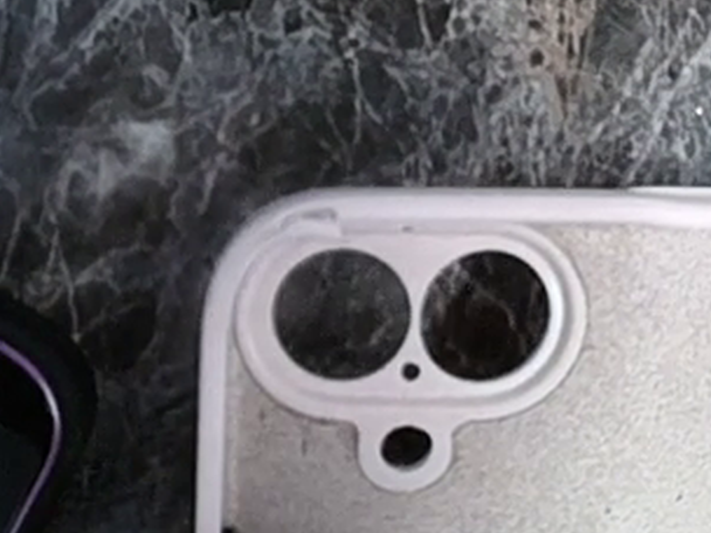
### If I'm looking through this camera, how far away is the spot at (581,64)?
0.110 m.

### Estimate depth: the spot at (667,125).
0.111 m.

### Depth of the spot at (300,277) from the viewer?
0.112 m.

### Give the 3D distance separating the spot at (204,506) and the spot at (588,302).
0.061 m.

